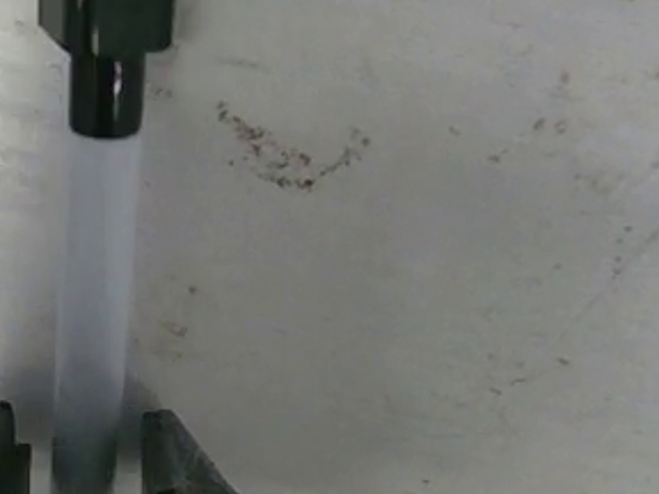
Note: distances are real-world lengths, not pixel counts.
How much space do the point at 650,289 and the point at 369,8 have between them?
0.054 meters

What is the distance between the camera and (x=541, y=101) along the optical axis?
13.0 centimetres

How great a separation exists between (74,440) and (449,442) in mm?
55

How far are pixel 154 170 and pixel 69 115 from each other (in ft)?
0.049

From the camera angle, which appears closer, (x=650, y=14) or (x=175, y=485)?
(x=175, y=485)

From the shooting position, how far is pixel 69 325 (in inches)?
5.18

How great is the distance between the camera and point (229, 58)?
0.124m

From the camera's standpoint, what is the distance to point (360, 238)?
13.6 centimetres

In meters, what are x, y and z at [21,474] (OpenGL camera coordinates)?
(-0.046, -0.034, -0.142)

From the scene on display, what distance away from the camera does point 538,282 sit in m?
0.141

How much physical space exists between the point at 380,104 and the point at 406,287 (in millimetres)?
26

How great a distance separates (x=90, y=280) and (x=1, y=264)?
0.052 feet

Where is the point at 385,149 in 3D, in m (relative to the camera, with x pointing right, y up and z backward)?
(0.006, 0.012, -0.131)

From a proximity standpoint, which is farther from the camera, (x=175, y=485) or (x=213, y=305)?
(x=213, y=305)

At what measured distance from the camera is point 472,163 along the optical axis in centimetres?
13.3

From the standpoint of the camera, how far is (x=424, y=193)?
0.440ft

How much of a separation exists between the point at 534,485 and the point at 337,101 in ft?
0.219

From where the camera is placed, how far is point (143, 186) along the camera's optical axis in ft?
0.429

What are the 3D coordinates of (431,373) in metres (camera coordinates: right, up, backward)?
(0.014, -0.018, -0.146)

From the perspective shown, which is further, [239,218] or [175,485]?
[239,218]

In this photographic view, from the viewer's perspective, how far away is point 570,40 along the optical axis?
0.127 meters
